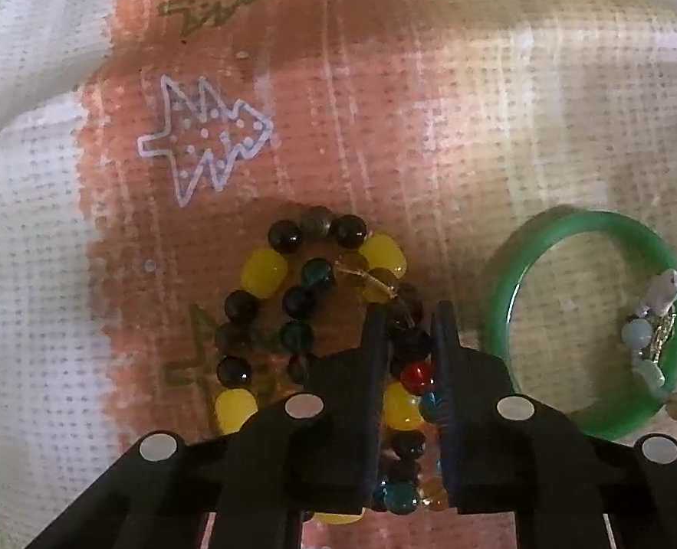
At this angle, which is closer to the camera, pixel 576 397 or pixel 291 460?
pixel 291 460

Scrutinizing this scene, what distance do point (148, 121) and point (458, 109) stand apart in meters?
0.093

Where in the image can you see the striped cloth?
(476, 44)

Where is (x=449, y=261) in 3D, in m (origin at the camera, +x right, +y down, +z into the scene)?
(0.032, -0.004, 0.134)

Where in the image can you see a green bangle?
(553, 235)

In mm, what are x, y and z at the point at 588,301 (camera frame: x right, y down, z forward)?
(76, 10, 130)

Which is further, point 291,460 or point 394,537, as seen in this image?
point 394,537

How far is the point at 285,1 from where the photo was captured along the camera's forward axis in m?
0.140

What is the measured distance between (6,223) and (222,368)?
0.290 feet

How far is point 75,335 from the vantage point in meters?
0.130

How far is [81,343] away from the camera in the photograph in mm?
130

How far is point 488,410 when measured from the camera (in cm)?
8.2

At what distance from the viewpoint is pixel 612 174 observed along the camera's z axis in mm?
131

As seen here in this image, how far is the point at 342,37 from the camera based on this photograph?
0.408 ft

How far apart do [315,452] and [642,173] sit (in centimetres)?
13.2

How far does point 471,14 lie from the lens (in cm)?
12.5

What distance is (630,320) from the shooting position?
12.8 centimetres

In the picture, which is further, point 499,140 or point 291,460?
point 499,140
